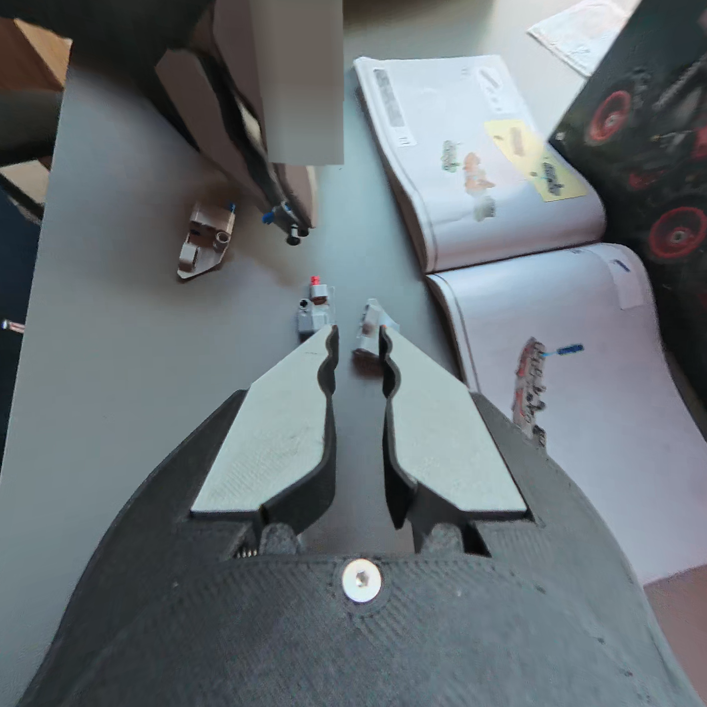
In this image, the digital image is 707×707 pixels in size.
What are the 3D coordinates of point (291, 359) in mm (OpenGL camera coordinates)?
(-21, -2, -109)

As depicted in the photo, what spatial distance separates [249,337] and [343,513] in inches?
4.29

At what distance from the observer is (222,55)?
0.15 m

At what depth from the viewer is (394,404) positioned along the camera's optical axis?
0.303 feet

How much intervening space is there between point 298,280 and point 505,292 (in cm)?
12.4

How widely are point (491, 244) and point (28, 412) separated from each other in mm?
275

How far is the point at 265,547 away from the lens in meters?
0.06

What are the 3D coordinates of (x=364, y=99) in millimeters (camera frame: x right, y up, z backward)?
(9, 193, -249)

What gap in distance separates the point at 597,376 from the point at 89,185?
1.120 ft

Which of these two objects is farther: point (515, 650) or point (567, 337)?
point (567, 337)

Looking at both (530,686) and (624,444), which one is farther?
(624,444)

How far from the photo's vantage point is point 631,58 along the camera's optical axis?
181mm

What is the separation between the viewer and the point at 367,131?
0.805 feet

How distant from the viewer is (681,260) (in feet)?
0.59

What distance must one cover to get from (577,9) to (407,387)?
1.456ft

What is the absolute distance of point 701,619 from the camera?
0.15 meters

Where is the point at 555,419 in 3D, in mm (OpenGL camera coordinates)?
(115, -38, -180)

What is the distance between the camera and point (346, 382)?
0.18 m

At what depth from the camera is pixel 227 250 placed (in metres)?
0.21

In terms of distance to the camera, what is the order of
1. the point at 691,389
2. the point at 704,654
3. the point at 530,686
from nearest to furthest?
the point at 530,686, the point at 704,654, the point at 691,389

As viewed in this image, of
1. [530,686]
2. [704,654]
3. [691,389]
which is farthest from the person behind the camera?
[691,389]

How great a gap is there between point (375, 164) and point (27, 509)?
283mm

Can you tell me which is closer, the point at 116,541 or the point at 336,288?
the point at 116,541
